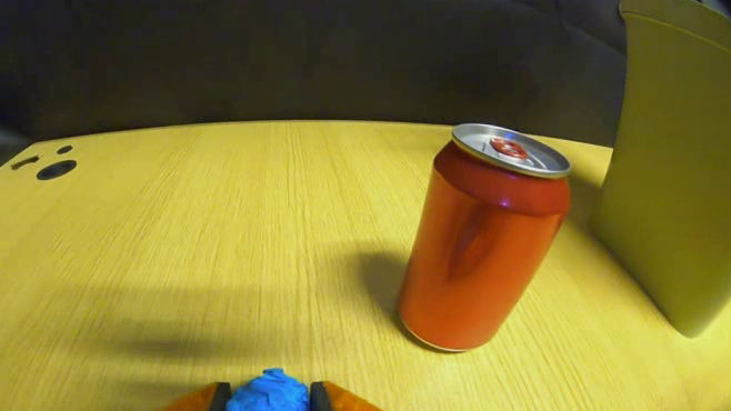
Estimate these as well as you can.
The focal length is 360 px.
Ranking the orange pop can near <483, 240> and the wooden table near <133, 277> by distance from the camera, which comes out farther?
The wooden table
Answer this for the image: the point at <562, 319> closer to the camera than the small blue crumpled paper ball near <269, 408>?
No
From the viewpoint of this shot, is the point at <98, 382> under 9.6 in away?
Yes
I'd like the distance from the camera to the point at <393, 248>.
About 9.7 in
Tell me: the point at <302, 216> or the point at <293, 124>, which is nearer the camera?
The point at <302, 216>
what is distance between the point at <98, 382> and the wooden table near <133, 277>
About 3.4 in
